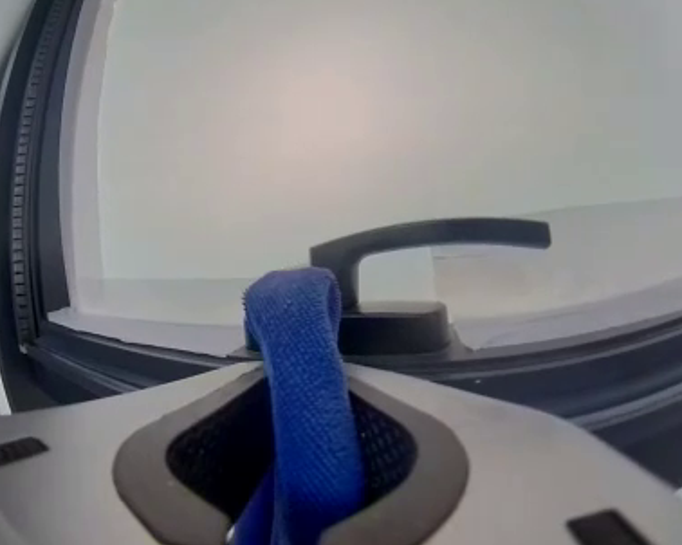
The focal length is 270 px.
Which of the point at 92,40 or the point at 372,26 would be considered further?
the point at 92,40

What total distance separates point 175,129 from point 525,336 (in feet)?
1.017

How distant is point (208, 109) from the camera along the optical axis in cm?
19.2

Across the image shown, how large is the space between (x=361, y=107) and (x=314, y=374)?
0.530ft

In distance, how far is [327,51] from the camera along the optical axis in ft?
0.521

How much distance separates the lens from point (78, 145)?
0.250 m

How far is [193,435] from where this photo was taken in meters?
0.063

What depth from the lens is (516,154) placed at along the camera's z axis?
0.464 feet

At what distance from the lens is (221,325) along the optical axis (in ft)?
0.686

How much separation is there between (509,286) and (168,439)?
0.176m

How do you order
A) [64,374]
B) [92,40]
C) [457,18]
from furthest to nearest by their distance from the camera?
[92,40] > [64,374] > [457,18]

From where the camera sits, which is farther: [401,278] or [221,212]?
[221,212]

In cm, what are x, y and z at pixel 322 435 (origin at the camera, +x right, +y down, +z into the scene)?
(-0.4, 4.7, 7.4)

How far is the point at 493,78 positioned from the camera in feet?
0.446

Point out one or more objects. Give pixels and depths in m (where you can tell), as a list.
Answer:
- window handle [432,231]
- blue cloth [298,376]: 0.080 m

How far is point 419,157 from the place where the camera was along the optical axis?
15.7cm

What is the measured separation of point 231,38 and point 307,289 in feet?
0.800

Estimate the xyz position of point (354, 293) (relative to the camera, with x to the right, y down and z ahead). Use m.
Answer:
(0.007, 0.011, 0.149)
